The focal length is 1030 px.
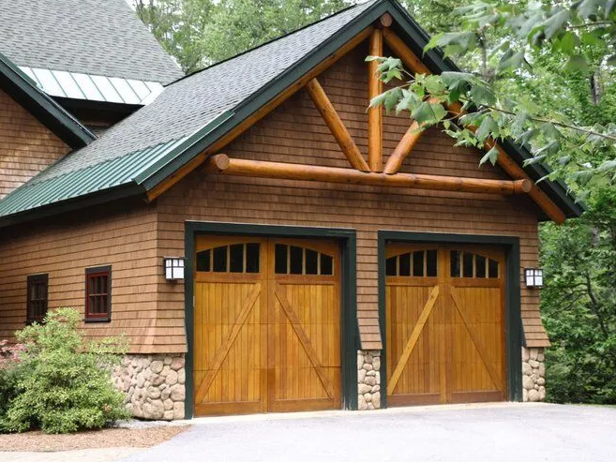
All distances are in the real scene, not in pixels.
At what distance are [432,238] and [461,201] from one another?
84 centimetres

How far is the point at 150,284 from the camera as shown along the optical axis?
13.2 meters

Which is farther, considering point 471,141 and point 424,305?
point 424,305

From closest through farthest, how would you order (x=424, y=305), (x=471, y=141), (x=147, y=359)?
(x=471, y=141) < (x=147, y=359) < (x=424, y=305)

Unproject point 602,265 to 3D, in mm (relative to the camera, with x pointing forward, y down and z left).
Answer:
(20138, 680, -5772)

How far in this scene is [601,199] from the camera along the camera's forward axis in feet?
62.4

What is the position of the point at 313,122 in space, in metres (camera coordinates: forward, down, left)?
(14.43, -1.53, -0.08)

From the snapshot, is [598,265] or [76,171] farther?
[598,265]

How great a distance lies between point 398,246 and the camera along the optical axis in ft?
50.2

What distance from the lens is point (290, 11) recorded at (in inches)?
1382

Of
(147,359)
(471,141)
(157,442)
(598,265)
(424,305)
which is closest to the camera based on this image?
(471,141)

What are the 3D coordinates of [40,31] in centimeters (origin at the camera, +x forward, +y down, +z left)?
(2188, -425, 569)

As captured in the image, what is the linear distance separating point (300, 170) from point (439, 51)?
11.5 ft

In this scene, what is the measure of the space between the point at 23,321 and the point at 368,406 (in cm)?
601

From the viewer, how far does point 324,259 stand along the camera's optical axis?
14680 mm

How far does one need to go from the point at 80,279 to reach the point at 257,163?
3.47m

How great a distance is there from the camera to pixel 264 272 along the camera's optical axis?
46.1 feet

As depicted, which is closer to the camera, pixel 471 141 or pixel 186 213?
pixel 471 141

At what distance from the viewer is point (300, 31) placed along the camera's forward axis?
1712 centimetres

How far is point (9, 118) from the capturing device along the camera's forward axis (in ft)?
59.5

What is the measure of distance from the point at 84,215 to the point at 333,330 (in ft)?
13.2

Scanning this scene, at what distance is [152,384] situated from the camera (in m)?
12.9

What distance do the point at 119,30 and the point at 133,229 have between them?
1078 cm
